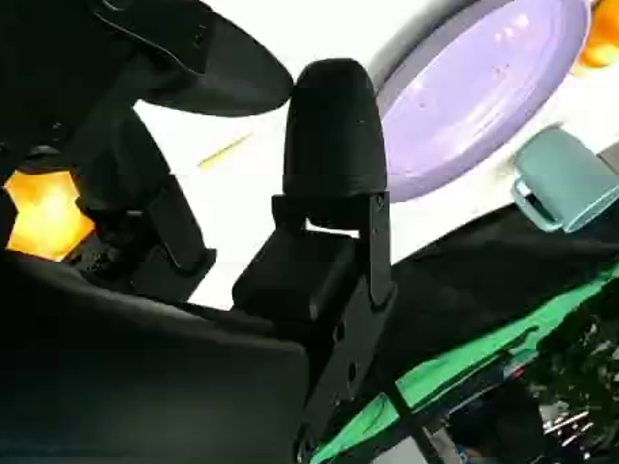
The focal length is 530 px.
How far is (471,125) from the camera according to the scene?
43.3 centimetres

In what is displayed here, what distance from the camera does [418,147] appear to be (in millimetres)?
419

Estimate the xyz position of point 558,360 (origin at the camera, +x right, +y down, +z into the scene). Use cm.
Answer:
(176.5, 91.2, 373.5)

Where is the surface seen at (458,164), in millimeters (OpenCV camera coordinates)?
(127, -58, 453)

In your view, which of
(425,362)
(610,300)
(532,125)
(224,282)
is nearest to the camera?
(224,282)

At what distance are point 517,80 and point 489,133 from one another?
2.05 inches

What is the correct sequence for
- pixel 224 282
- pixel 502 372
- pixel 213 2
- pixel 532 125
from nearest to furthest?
pixel 213 2, pixel 224 282, pixel 532 125, pixel 502 372

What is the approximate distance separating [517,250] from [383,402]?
40.9cm

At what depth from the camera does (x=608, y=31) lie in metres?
0.392

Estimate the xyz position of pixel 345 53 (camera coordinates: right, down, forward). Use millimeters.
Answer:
(19, -97, 286)

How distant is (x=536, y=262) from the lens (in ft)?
3.482

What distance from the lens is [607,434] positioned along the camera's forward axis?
3.816 metres

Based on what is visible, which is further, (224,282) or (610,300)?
(610,300)

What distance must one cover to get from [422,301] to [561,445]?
3.755 m

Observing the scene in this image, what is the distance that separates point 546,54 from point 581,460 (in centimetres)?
465.0

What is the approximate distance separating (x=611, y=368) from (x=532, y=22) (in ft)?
12.977

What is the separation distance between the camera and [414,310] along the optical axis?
995mm

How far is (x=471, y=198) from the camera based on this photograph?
594mm

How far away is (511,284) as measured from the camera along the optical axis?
3.414ft

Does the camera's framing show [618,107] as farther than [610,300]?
No

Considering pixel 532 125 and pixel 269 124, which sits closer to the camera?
pixel 269 124

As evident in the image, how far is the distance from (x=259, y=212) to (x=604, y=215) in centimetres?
99.7

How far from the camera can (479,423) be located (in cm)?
329.0
